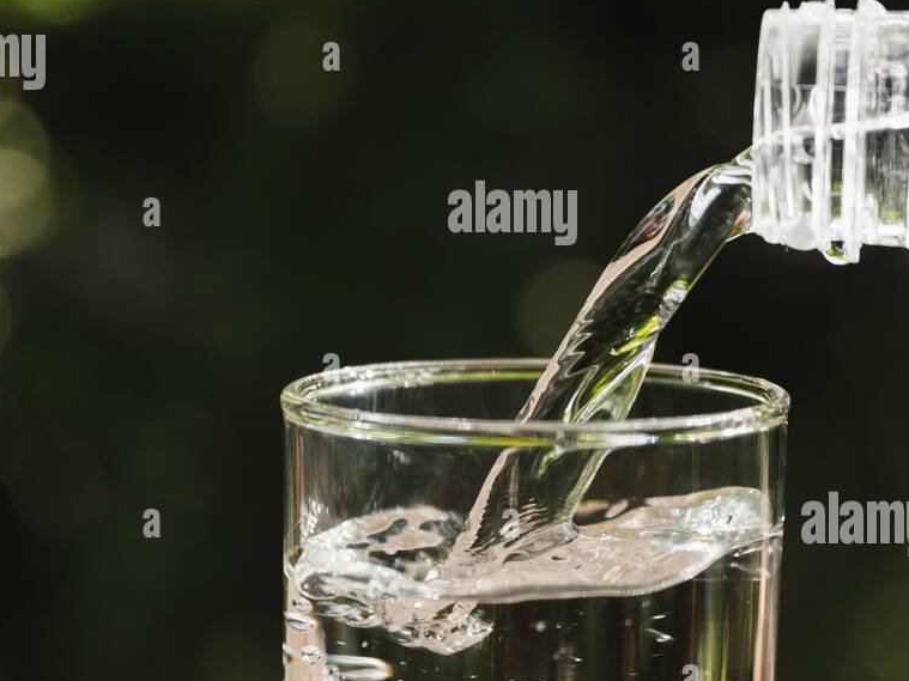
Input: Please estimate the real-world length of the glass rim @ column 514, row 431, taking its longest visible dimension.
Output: about 56 millimetres
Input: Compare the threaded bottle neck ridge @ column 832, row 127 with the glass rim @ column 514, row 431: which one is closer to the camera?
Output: the glass rim
